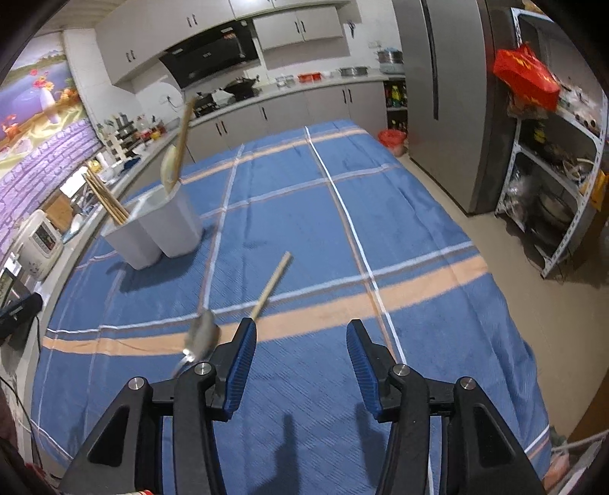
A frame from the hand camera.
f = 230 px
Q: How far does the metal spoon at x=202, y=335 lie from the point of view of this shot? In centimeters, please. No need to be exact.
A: 21 centimeters
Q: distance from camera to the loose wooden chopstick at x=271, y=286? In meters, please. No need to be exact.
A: 0.25 meters
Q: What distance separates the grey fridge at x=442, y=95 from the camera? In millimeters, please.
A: 984 millimeters
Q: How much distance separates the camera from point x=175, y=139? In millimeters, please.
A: 1634 millimeters
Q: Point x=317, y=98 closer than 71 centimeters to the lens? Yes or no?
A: no
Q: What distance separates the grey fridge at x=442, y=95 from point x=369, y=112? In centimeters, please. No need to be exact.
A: 95 centimeters
